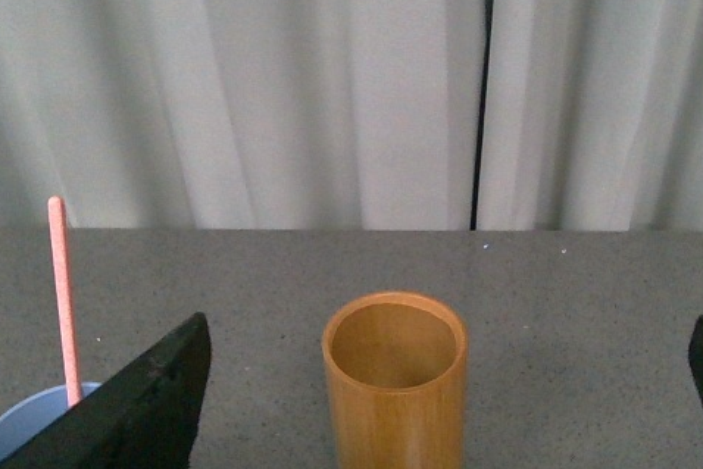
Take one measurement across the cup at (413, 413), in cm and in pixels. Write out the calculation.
Real size ~ 7.2 cm
Endpoints: (331, 413), (462, 413)
Apparent size = 462 - 331 = 131 px
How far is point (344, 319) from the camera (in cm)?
33.7
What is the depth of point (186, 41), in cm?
54.9
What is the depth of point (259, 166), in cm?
62.1
